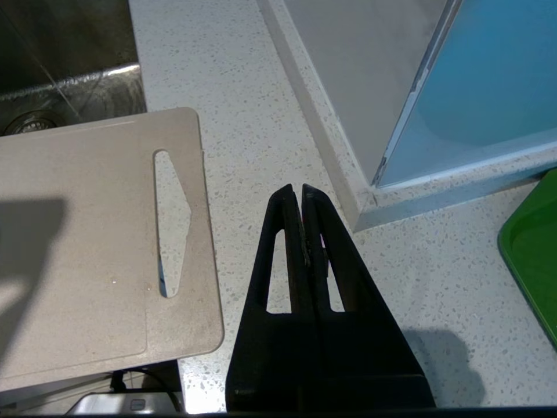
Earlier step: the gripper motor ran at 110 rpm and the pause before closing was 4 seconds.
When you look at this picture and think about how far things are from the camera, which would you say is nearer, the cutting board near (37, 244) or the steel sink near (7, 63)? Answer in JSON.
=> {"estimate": "cutting board"}
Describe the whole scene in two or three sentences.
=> A black two-fingered gripper reaches over a pale speckled countertop. A beige cutting board with a handle slot lies on the left, next to part of a metal sink. On the right there is a blue panel beside a grey wall, and the edge of a bright green object.
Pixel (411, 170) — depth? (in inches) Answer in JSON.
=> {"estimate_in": 12.2}
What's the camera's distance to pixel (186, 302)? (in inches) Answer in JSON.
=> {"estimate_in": 12.8}
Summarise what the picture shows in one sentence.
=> The picture shows a black gripper above a speckled kitchen counter with a beige cutting board and part of a metal sink on the left.
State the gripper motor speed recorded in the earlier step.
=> The gripper motor ran at 110 rpm.
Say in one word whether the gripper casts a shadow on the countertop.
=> Yes
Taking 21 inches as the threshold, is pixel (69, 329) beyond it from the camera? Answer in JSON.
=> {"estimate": false}
